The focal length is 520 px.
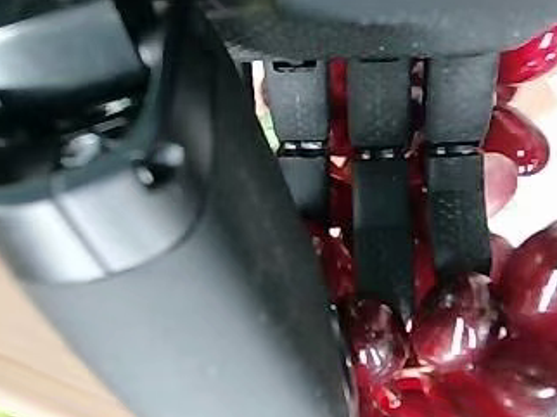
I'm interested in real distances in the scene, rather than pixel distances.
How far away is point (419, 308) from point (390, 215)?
2.5 centimetres

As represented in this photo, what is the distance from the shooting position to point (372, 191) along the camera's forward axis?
0.136 m

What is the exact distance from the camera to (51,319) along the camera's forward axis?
6.3cm

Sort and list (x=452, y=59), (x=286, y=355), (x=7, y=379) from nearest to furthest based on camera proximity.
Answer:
(x=286, y=355), (x=452, y=59), (x=7, y=379)

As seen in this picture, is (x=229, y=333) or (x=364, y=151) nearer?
(x=229, y=333)

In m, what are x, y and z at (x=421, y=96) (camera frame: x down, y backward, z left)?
(-0.029, -0.130, -0.036)

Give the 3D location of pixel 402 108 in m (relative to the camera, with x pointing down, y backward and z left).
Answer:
(-0.025, -0.129, -0.031)

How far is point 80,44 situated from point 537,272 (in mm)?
111

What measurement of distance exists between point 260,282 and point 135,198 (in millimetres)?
21

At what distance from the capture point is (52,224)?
0.170 ft

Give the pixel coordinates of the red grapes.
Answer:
[550,305]

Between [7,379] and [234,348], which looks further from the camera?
[7,379]

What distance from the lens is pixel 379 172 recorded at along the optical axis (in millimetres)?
136

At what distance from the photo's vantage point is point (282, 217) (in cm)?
7.2

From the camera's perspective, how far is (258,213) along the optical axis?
0.065 m

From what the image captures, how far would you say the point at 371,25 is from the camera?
0.212 feet

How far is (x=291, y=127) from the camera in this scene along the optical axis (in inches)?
5.47
